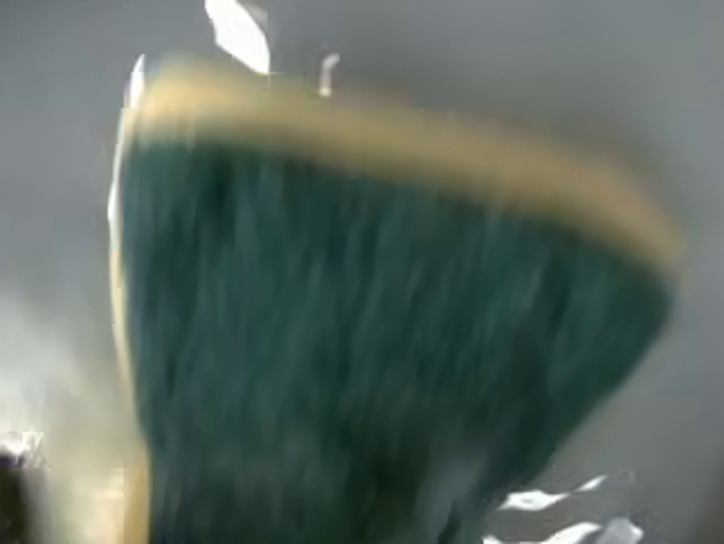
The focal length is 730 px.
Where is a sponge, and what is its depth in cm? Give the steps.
Pixel: (394, 270)
Opposite edges: (120, 344), (632, 367)
Size in pixels = sqrt((632 - 120)^2 + (367 - 344)^2) = 513 px
Physical size: about 6.6 cm
Depth = focal length * physical size / size in pixels = 730 * 6.6 / 513 = 9.4 cm
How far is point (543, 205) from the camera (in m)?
0.087
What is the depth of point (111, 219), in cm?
8.7
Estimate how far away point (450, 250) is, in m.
0.086
